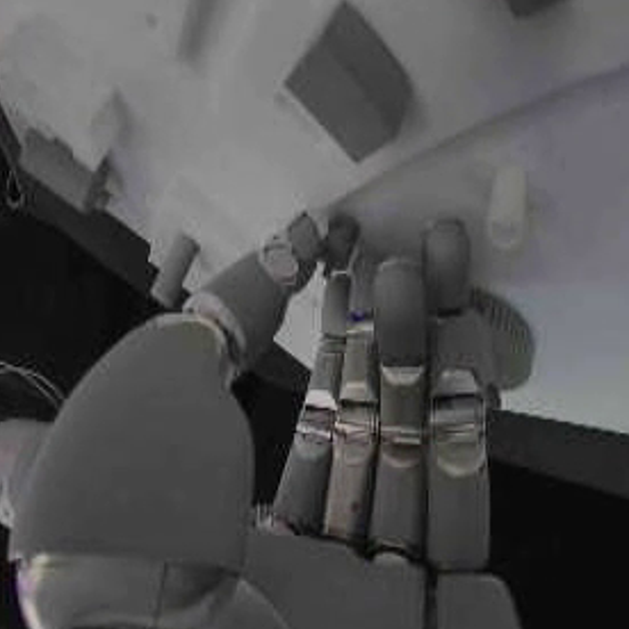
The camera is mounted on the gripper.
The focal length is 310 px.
1. i need the depth for the small peg at pixel (509,206)
7.0 centimeters
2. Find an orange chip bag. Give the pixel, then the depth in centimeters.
not in the image
3. Tell me whether point (420,172) is closer to the camera than point (213,217).
yes
4. Can you tell how far point (315,304) is from the camera?
20.5 centimeters
